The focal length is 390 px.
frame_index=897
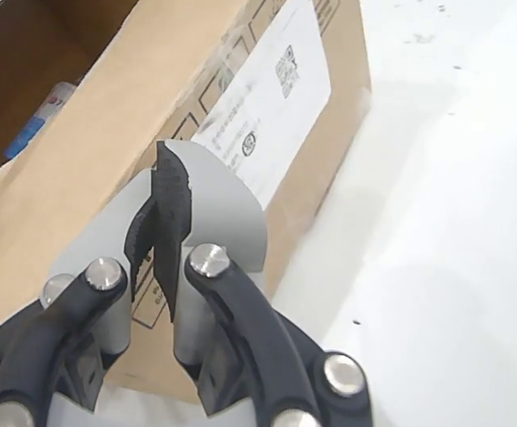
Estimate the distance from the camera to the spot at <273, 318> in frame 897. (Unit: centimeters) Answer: 7.8 cm.
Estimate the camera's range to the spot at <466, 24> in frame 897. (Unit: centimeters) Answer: 30.4 cm.
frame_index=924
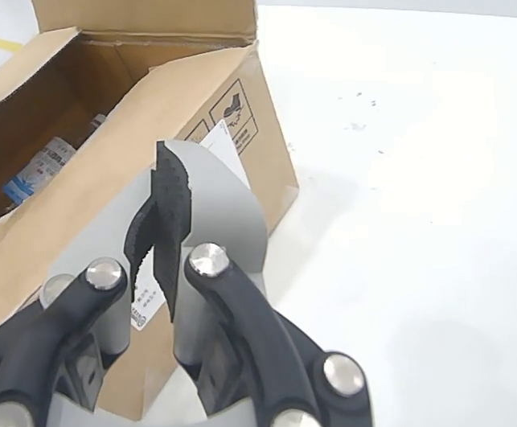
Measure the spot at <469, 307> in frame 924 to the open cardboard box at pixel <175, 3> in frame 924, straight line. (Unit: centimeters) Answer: 27.5 cm.
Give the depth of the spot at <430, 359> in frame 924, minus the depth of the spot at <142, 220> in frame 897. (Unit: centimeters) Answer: 17.7 cm.
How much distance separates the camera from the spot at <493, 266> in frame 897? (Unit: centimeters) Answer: 23.0 cm.
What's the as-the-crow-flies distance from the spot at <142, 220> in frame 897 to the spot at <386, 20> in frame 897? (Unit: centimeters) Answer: 31.2 cm.
